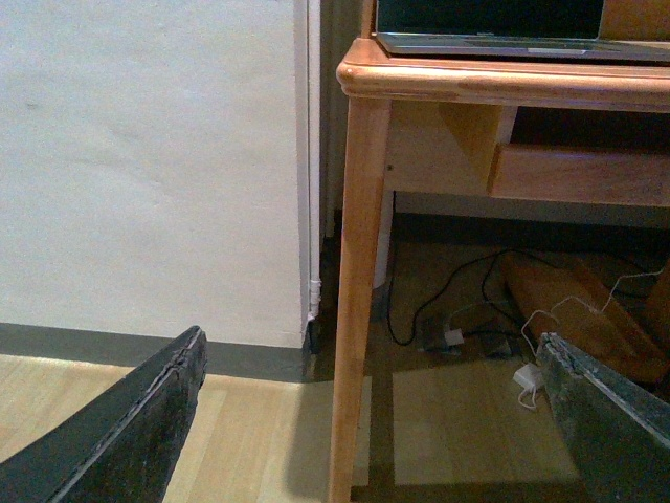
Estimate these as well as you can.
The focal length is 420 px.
### Could you estimate how far point (406, 353) is from the camera (metres)? Digits only.
1.113

### Estimate how far point (149, 209) lies from point (314, 189) in the physical scene. I need it in metres. Digits only.
0.307

### which one is more distant point (369, 166) or point (292, 349)
point (292, 349)

### How far is point (406, 353) to point (369, 166) (metres)? Digits only.
0.808

### Work out how far point (314, 189) is from the camera's viewpoint. I need it in metres. Digits only.
0.785

### How far away does point (53, 208) sit from the point where this was shot (metres)? Digits only.
0.778

